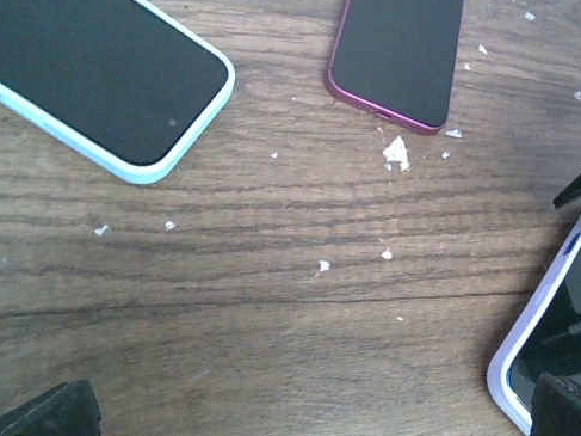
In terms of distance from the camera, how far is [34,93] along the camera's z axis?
188mm

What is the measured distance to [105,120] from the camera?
19.2cm

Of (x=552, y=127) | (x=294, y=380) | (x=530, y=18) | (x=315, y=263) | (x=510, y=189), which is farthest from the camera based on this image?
(x=530, y=18)

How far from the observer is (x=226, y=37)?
0.790ft

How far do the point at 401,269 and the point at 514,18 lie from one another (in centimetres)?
21.6

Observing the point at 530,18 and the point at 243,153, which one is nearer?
the point at 243,153

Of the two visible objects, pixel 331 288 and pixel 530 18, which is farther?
pixel 530 18

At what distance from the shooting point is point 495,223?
0.811 ft

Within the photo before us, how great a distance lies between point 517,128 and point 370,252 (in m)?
0.14

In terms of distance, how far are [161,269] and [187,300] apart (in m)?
0.02

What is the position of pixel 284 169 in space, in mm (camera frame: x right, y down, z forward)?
(-3, -23, 222)

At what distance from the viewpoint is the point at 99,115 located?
19.2cm

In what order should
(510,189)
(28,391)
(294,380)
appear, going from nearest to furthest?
1. (28,391)
2. (294,380)
3. (510,189)

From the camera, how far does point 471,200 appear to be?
24.8 cm

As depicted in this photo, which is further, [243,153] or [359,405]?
[243,153]

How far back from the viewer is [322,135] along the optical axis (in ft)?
0.77

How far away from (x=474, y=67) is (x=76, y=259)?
0.816 feet

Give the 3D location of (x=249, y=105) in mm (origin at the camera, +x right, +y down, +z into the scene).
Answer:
(-19, -54, 230)

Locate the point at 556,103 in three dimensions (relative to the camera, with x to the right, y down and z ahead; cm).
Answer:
(17.4, -7.5, 29.9)

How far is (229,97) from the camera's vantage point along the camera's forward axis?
22.8 centimetres

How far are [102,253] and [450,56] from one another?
0.22 meters

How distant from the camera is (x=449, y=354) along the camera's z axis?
0.21m

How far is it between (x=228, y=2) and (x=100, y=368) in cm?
18.9
